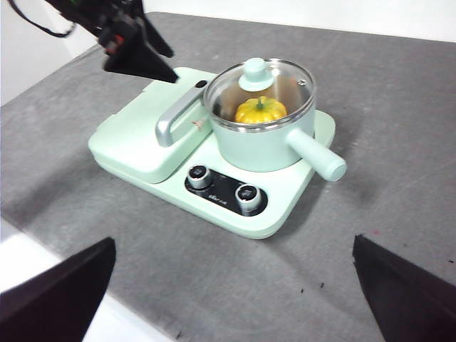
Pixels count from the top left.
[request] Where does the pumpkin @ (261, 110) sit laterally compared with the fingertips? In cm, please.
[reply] Something like 4.3 cm to the right.
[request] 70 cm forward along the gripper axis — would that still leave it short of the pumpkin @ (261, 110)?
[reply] no
